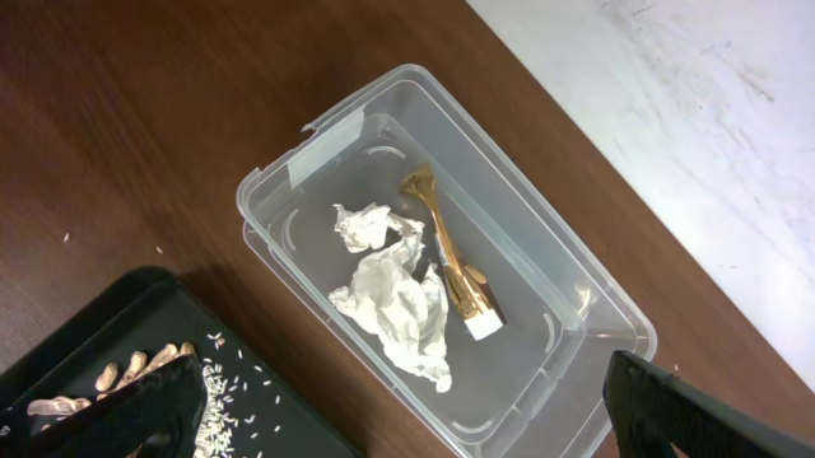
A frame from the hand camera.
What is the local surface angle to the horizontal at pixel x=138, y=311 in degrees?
7 deg.
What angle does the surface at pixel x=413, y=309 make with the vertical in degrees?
79 deg.
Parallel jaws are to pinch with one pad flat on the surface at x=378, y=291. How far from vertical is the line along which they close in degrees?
23 deg.
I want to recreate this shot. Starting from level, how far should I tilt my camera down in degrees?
71 deg.
